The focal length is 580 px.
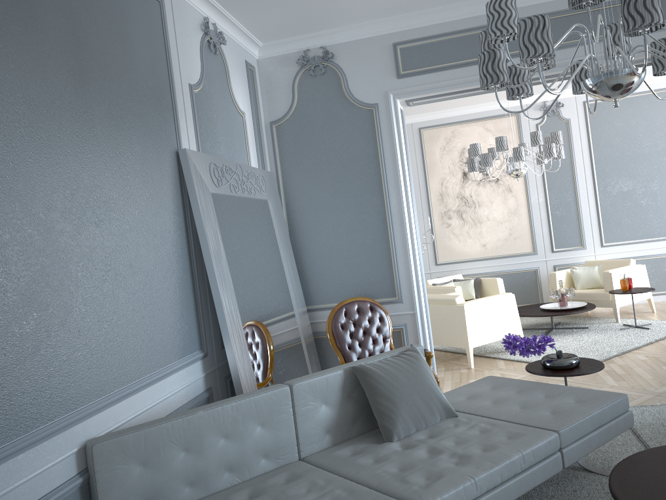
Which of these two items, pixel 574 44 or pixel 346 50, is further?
pixel 346 50

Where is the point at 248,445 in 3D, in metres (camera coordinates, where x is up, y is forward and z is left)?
(-0.76, 2.28, 0.33)

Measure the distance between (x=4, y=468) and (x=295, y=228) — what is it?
286 cm

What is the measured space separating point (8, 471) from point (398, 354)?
168 cm

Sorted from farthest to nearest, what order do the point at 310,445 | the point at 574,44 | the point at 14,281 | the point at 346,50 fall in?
1. the point at 346,50
2. the point at 574,44
3. the point at 310,445
4. the point at 14,281

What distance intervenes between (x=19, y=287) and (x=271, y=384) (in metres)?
1.76

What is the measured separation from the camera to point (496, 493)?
209cm

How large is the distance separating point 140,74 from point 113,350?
1.25m

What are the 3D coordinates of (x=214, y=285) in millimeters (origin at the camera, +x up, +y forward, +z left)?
(-173, 2873, 587)

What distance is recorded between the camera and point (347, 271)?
4262mm

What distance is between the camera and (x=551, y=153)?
572 centimetres

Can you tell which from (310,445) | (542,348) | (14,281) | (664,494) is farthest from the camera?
(542,348)

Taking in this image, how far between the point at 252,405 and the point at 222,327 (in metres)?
0.66

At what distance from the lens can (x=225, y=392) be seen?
3.14 meters

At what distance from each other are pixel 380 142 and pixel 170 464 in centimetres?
274

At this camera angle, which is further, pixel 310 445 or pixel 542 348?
pixel 542 348

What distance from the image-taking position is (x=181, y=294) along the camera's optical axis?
2781 mm

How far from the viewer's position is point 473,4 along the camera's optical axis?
3949 millimetres

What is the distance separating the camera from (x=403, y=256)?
4.17 m

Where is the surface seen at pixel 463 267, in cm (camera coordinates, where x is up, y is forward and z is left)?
(-23, 765, -172)

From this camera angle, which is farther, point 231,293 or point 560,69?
point 560,69

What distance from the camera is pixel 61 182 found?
2021 millimetres

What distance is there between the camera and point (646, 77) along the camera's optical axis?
702 cm
